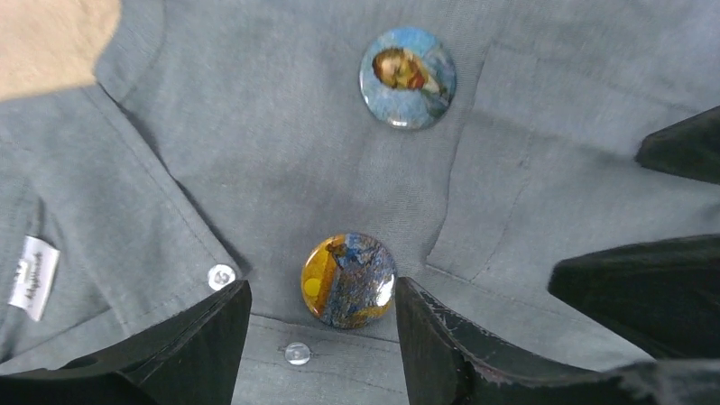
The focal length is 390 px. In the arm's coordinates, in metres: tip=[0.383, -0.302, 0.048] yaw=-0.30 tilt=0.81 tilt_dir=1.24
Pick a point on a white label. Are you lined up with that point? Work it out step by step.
White label: pixel (35, 270)
Where the gripper would land if lowered vertically: (323, 275)
Error right in the image ≈ -0.130 m
Error up in the image ≈ 0.002 m
Image right, in the arm's axes = (cos(yaw), sin(yaw)) = (cos(-0.30), sin(-0.30)) = (0.955, -0.296)
Image up, in the arm's axes = (-sin(yaw), cos(yaw)) = (0.296, 0.955)
Move = error right * image right + error up * image up = -0.130 * (0.955, -0.296) + 0.002 * (0.296, 0.955) = (-0.124, 0.040) m
Goal = tip + move = (0.383, -0.302) + (-0.124, 0.040) = (0.259, -0.262) m
Length of the move = sqrt((-0.124)^2 + 0.040^2) = 0.130 m
Lined up (within 0.02 m)? 0.130 >= 0.02, so no
